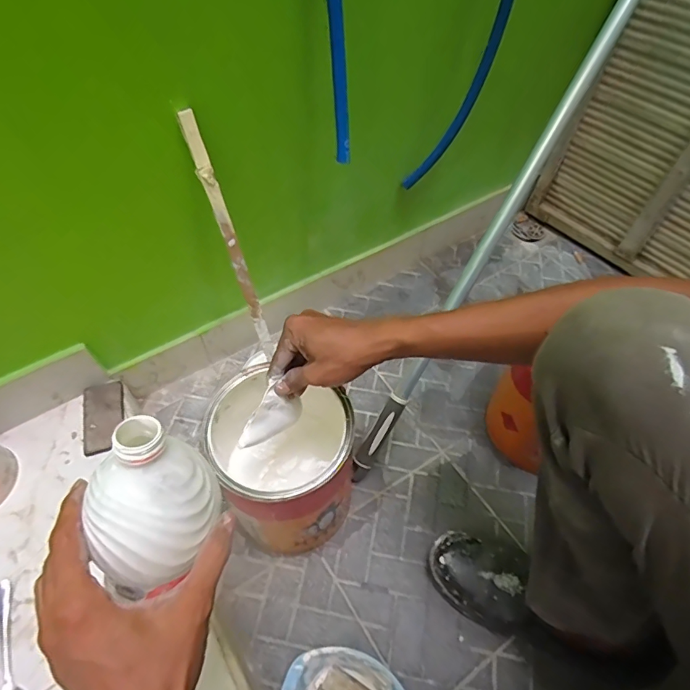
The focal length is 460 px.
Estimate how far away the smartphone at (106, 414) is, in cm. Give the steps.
Edge pixels: (103, 383), (103, 452)
Physical span across the line of sight ≈ 10.5 cm
Apparent span = 452 − 383 = 69 px
Depth = focal length × physical span / apparent span = 460 × 10.5 / 69 = 70.0 cm
